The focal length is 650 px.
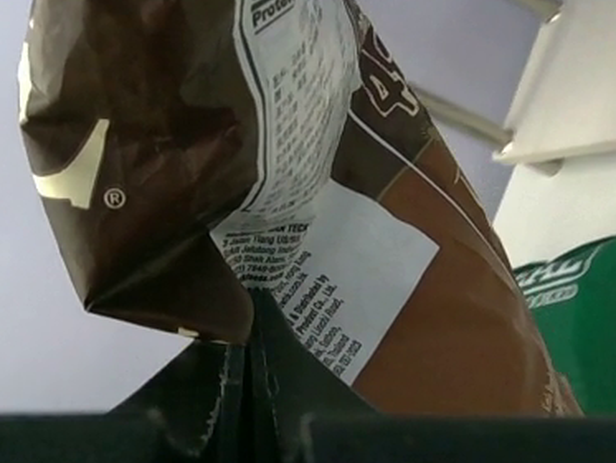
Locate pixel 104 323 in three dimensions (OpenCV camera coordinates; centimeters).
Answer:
(-24.4, 11.0, 76.1)

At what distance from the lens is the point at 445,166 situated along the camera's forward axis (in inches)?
6.30

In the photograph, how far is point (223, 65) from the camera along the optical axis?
0.337ft

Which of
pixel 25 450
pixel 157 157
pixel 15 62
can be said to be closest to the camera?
pixel 25 450

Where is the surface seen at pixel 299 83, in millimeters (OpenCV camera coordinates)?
(-2, -27, 118)

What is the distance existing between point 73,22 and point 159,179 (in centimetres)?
2.7

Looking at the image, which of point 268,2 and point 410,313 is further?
point 410,313

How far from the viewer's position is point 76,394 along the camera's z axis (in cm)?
75.8

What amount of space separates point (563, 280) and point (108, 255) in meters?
0.509

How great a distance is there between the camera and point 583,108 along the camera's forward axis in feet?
2.023

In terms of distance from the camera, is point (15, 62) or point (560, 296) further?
point (15, 62)

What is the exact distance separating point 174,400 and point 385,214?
0.080 meters

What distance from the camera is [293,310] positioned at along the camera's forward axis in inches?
5.38

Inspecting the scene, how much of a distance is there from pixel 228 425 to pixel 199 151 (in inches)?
1.77

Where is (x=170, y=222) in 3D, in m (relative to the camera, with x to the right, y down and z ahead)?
(-0.022, -0.001, 0.102)

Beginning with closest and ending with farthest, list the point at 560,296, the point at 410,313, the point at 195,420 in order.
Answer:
the point at 195,420 < the point at 410,313 < the point at 560,296

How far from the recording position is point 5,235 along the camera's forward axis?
0.729m

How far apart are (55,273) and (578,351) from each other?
1.831 ft

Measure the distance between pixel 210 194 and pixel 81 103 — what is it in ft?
0.081

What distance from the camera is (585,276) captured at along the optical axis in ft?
1.739

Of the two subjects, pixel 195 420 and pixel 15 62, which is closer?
pixel 195 420

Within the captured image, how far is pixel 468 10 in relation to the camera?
0.844 meters

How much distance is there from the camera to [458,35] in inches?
33.17
